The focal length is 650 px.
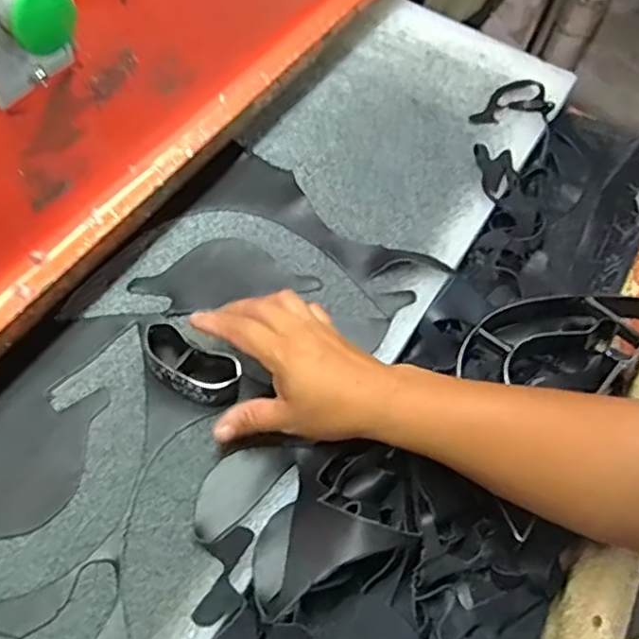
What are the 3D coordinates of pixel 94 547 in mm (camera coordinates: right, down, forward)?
(-149, 151, 435)

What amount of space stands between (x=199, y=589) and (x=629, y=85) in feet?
7.492

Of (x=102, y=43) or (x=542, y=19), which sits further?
(x=542, y=19)

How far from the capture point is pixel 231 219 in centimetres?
61.0

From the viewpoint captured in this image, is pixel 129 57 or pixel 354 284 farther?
pixel 354 284

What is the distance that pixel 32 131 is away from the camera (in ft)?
1.338

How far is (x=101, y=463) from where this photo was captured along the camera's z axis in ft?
1.537

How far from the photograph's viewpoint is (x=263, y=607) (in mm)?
421

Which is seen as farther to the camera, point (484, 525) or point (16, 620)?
point (484, 525)

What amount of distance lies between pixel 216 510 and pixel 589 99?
7.868ft

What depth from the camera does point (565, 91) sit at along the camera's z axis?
771mm

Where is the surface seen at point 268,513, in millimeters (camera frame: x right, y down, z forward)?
(-36, 138, 466)

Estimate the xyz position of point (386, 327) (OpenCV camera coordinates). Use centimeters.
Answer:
(5.8, 0.7, 56.3)

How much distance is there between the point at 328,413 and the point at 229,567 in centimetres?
12.0

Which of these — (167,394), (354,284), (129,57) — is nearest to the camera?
(129,57)

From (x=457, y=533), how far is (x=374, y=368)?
0.138 m

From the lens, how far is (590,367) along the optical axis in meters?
0.575

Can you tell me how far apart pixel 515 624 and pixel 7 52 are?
485mm

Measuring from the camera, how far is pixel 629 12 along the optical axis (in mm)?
1909

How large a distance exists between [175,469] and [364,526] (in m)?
0.142

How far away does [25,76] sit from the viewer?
14.97 inches

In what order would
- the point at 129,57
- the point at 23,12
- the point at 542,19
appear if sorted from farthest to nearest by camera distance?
the point at 542,19
the point at 129,57
the point at 23,12

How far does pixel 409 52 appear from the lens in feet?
2.580
